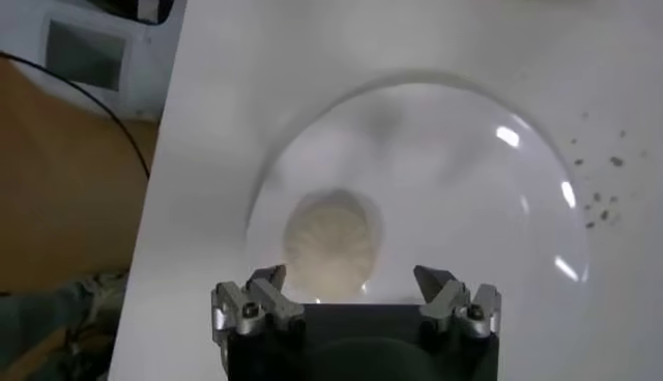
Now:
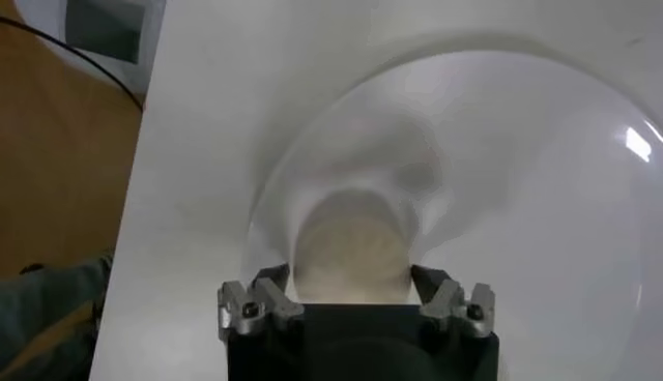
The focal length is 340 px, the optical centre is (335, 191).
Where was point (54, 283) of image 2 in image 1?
[32, 306]
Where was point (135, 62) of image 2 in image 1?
[115, 89]
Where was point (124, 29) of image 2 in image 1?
[104, 59]
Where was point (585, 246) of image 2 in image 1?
[509, 224]
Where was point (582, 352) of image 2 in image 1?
[513, 307]
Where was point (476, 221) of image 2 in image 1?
[426, 208]
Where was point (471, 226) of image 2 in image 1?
[423, 212]
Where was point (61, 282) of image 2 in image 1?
[39, 305]
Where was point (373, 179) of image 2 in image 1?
[346, 179]
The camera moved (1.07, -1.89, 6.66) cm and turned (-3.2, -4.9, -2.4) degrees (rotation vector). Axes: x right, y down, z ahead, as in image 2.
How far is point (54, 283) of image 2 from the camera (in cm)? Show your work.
Match in image 1: (32, 306)
Lens distortion: small
Corrected for the turn = (32, 306) rotated by (3.2, 4.9, 2.4) degrees = (81, 267)
Shift in x = 81 − 54 = 27 px
Pixels from centre = 81 − 335 = -254 px
Depth = (focal length × move right − pixels from centre × move ahead) / shift = (340 × 1.07 − (-254) × 6.66) / 27 = (363.8 − (-1691.64)) / 27 = 2055.44 / 27 = 76.1 cm
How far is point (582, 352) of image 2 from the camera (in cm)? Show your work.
Match in image 1: (513, 307)
Lens distortion: small
Corrected for the turn = (513, 307) rotated by (3.2, 4.9, 2.4) degrees = (543, 299)
Shift in y = 299 − 352 = -53 px
Pixels from centre = 299 − 191 = 108 px
Depth = (focal length × move down − pixels from centre × move ahead) / shift = (340 × (-1.89) − 108 × 6.66) / (-53) = (-642.6 − 719.28) / (-53) = -1361.88 / (-53) = 25.7 cm
